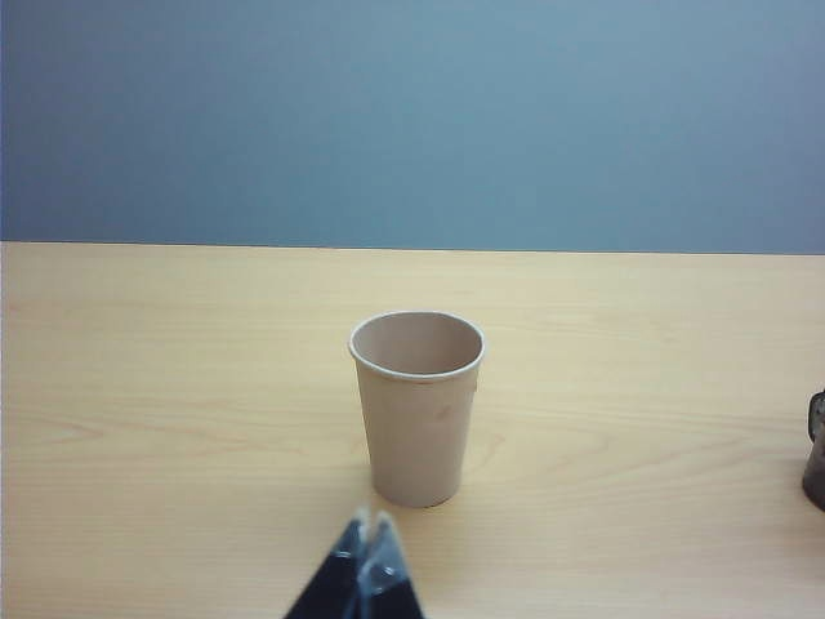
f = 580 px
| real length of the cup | 109 mm. |
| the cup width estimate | 60 mm. |
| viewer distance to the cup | 287 mm. |
